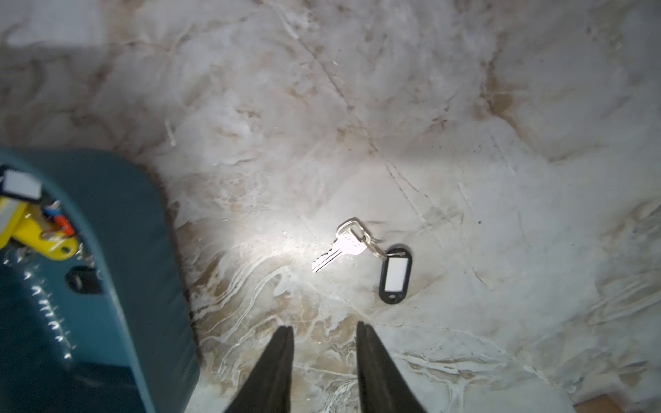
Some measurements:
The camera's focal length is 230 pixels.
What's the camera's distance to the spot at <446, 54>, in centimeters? 13.6 cm
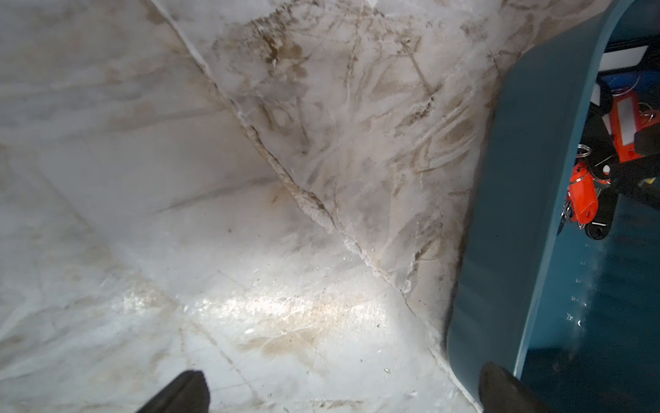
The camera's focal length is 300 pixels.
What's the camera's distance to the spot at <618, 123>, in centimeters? 19.5 cm
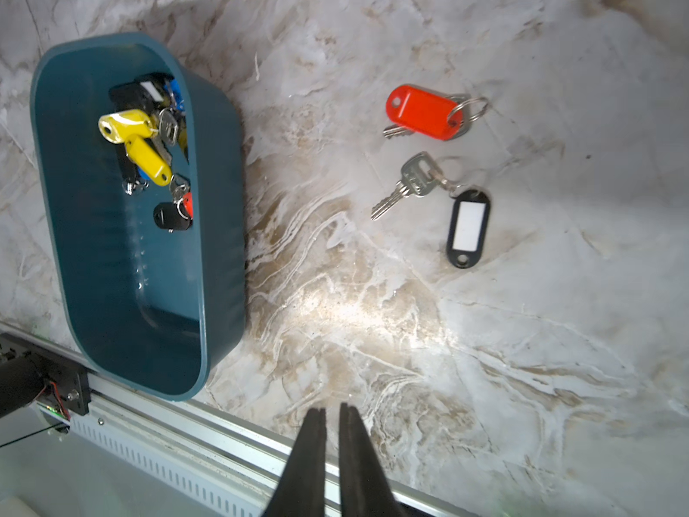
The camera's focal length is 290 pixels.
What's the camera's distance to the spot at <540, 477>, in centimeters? 21.3 cm
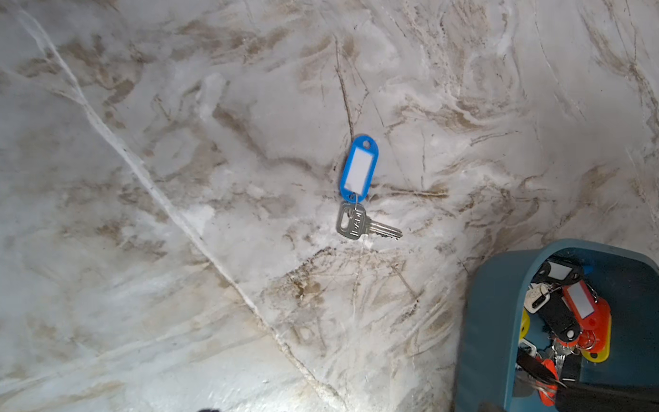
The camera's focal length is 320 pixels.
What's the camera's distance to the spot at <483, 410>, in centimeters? 8.3 cm
